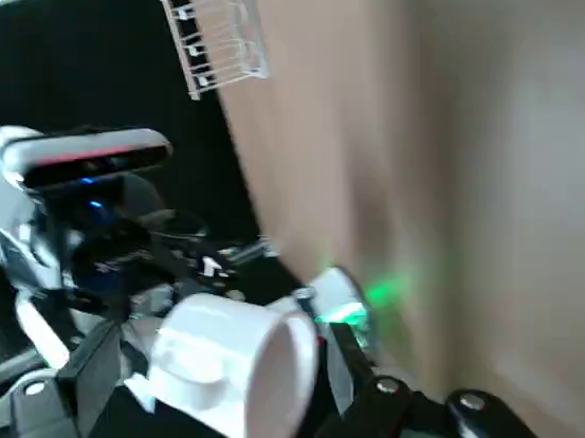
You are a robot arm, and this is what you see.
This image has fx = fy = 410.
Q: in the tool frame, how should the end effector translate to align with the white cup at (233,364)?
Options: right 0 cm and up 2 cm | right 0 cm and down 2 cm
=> right 0 cm and down 2 cm
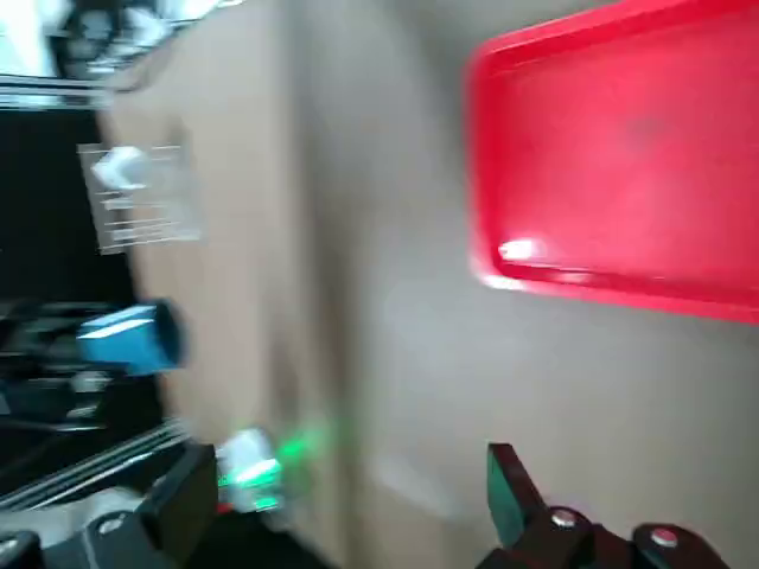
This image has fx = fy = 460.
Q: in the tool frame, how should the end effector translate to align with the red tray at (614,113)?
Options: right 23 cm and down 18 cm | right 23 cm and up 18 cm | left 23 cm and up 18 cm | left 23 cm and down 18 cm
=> right 23 cm and up 18 cm
